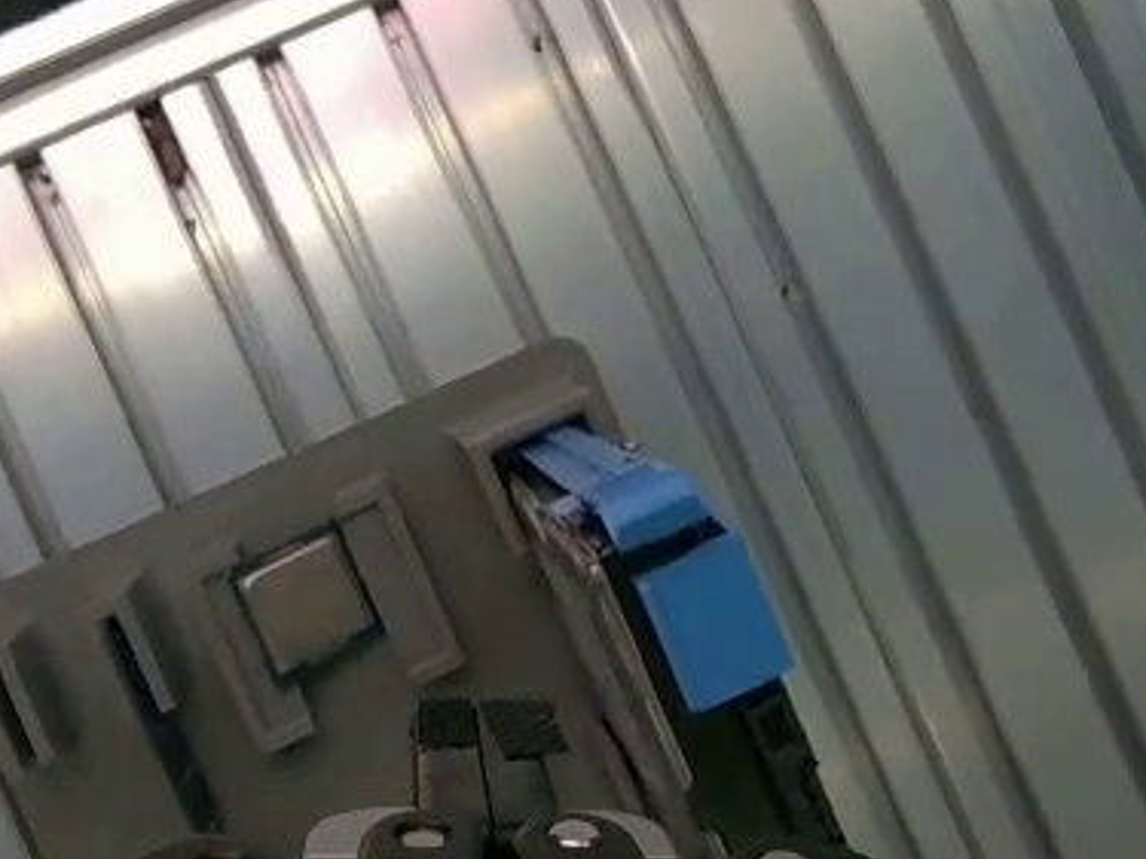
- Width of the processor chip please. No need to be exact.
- Around 32 millimetres
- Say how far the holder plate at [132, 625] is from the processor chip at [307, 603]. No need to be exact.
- Around 50 millimetres
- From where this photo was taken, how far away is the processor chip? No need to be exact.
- Around 351 millimetres
